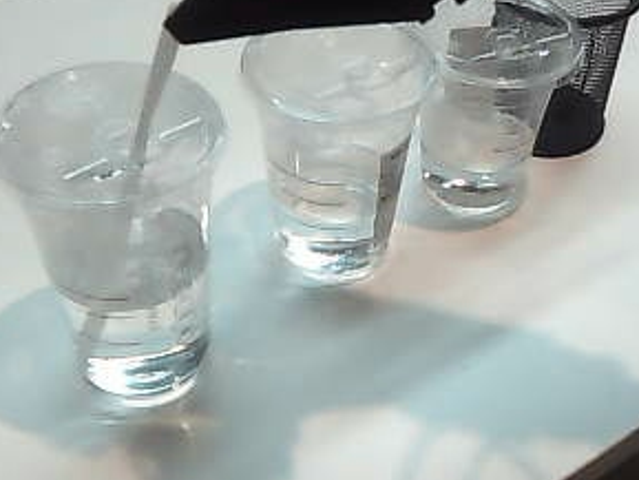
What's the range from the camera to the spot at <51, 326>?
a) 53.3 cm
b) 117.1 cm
a) 53.3 cm
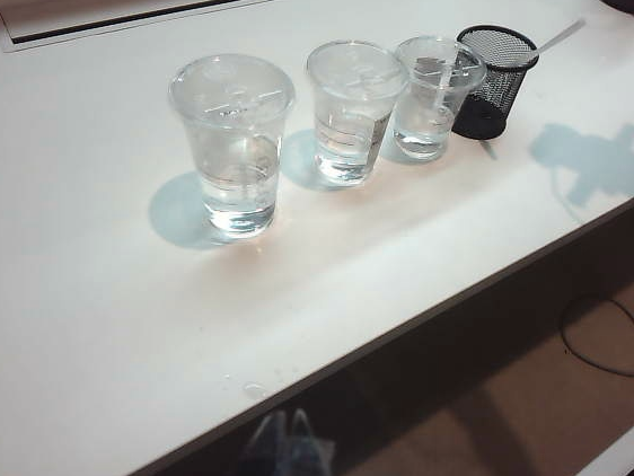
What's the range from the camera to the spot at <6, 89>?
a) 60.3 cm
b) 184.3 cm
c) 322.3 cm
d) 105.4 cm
a) 60.3 cm
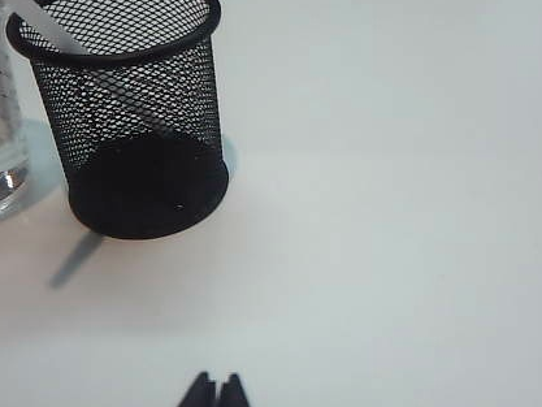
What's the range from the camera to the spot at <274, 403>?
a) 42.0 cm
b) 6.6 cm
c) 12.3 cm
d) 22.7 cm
d) 22.7 cm
